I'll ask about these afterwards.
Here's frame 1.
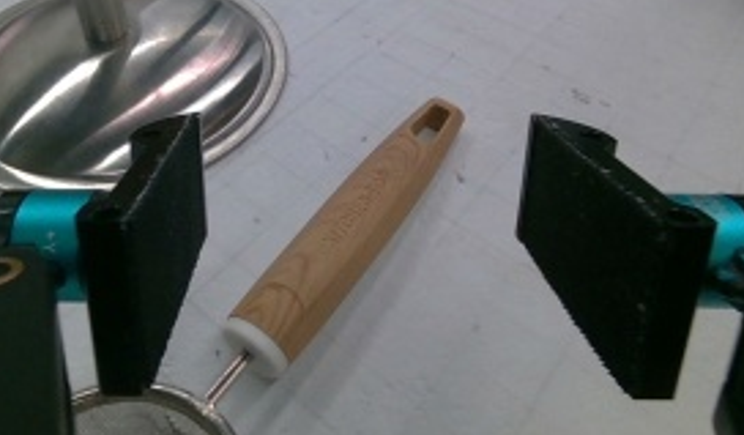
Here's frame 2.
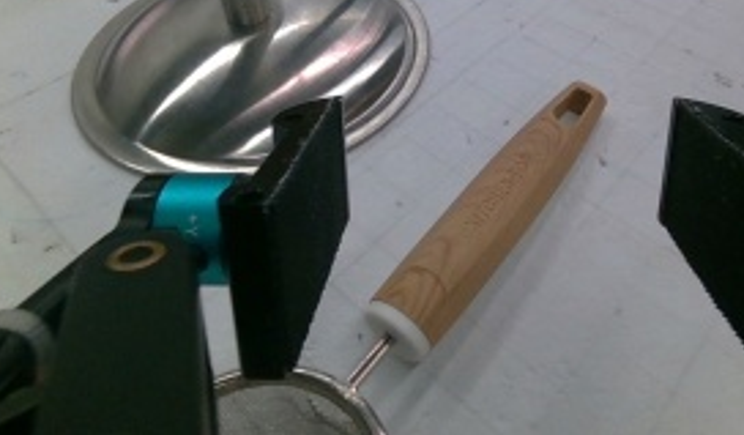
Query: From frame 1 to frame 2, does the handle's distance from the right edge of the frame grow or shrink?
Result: shrink
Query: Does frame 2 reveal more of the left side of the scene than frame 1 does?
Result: yes
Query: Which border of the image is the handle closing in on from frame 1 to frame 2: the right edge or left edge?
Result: right edge
